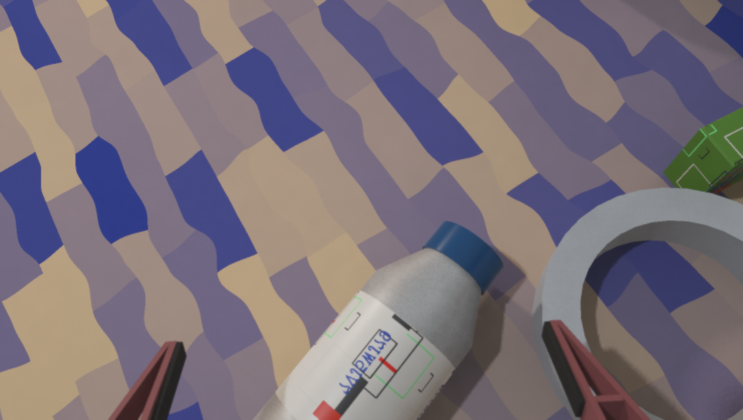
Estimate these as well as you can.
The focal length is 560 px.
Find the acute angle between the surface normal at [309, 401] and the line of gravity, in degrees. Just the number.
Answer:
18
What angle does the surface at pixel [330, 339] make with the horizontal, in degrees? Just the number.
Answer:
47
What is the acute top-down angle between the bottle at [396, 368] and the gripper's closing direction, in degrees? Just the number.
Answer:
47
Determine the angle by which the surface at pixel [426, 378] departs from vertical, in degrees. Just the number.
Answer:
39
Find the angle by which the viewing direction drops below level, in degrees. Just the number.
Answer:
67
